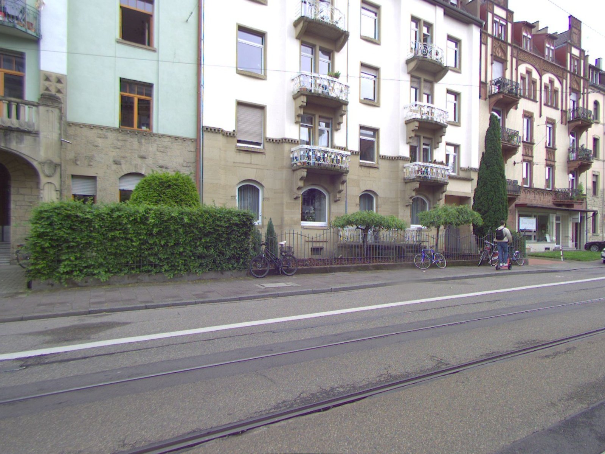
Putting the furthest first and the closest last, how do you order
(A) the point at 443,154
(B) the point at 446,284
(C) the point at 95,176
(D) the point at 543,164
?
1. (D) the point at 543,164
2. (A) the point at 443,154
3. (C) the point at 95,176
4. (B) the point at 446,284

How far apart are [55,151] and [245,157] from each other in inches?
307

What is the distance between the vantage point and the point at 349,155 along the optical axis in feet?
69.4

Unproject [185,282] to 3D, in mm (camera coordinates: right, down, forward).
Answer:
(-3094, 1405, 9896)

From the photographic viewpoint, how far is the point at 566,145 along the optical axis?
33.2 metres

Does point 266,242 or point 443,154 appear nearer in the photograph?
point 266,242

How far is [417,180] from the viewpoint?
23083 mm

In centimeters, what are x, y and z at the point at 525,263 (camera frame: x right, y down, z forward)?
(1068, 169, 1773)

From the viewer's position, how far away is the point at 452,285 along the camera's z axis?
1051cm

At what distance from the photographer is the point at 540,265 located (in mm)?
17541

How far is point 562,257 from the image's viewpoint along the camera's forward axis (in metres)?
21.8

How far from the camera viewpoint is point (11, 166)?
509 inches

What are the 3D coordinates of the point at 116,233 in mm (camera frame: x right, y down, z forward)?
(-4800, 159, 9647)

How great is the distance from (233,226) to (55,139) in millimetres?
6731

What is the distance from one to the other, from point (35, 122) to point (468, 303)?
13694 mm

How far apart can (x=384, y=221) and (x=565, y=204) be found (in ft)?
79.9

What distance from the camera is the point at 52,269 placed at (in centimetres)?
900

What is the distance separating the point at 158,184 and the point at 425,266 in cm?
1009

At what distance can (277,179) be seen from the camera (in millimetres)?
18661

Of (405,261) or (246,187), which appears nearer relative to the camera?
(405,261)

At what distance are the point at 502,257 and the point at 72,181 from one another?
58.3ft

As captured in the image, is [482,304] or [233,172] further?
[233,172]

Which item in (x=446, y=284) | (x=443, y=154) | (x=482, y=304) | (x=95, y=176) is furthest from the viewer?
(x=443, y=154)
